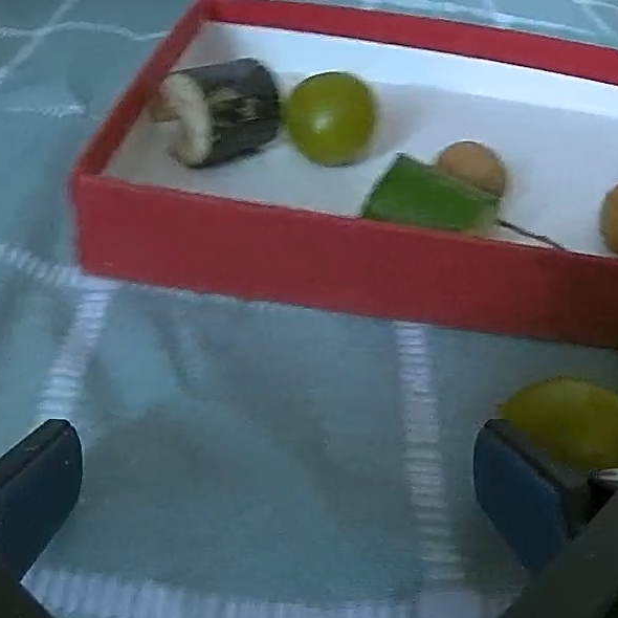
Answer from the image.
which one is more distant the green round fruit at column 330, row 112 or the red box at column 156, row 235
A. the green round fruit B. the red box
A

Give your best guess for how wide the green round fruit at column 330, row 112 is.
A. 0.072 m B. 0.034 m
B

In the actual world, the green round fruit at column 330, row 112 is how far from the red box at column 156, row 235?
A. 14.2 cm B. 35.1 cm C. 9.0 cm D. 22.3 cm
C

